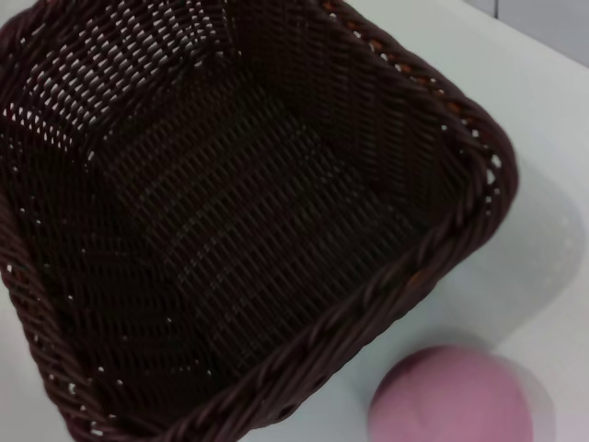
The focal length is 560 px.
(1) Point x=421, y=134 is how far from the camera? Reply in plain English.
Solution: Measured from the camera, point x=421, y=134 is 25.5 centimetres away.
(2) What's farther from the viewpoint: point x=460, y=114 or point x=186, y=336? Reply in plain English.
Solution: Of the two, point x=460, y=114 and point x=186, y=336, the farther is point x=186, y=336.
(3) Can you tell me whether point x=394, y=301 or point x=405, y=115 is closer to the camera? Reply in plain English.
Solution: Out of point x=394, y=301 and point x=405, y=115, closest to the camera is point x=394, y=301.
